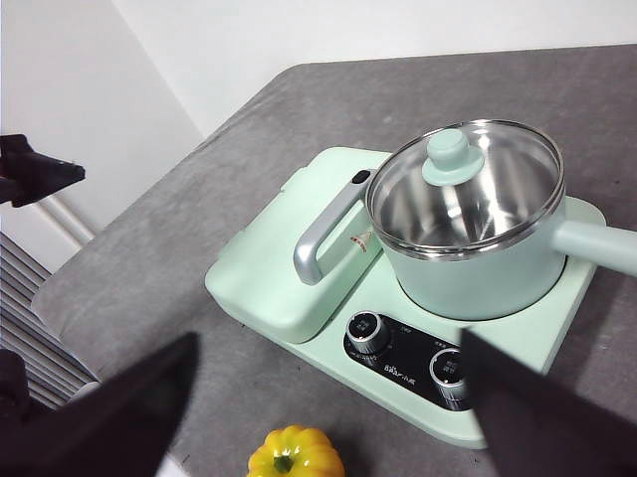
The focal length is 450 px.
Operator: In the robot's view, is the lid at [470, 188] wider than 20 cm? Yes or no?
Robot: No.
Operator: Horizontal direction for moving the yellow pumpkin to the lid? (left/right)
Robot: Right.
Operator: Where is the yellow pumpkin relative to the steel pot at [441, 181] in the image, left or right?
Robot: Left.
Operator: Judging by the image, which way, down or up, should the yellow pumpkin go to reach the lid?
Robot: Up.
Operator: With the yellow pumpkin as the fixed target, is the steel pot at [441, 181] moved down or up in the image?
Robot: Down.
